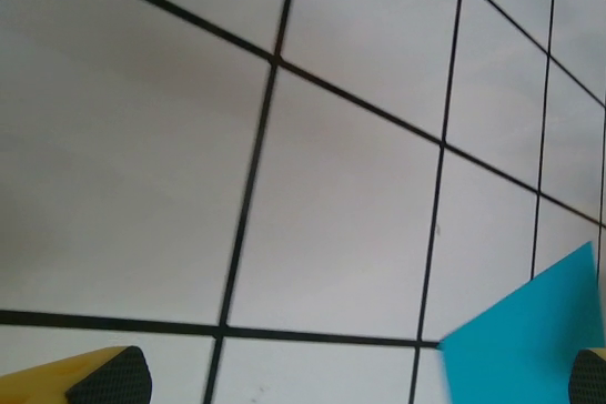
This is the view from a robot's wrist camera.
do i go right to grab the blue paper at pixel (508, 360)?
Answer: yes
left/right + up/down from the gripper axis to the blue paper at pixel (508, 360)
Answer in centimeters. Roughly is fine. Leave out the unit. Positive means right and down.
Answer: [9, 12]
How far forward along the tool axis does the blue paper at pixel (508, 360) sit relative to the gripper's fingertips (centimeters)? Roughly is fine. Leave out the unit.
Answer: 12
